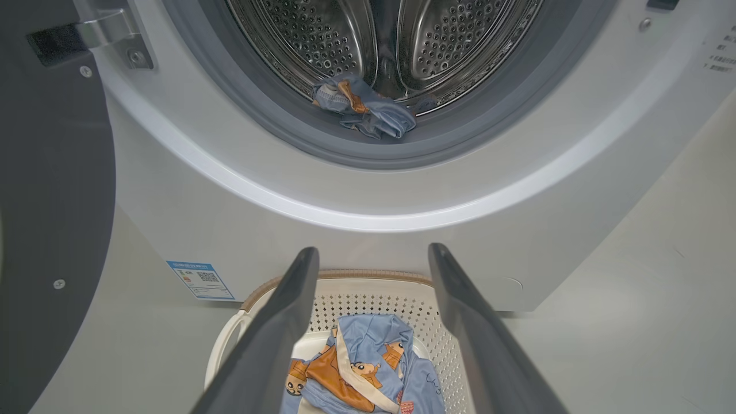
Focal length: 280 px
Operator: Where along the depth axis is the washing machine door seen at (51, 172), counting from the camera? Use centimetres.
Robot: 16.9 cm
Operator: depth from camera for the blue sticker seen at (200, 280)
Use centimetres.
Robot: 42.3 cm
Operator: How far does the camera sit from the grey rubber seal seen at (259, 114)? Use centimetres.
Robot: 25.4 cm
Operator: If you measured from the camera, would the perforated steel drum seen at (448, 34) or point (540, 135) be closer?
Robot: point (540, 135)
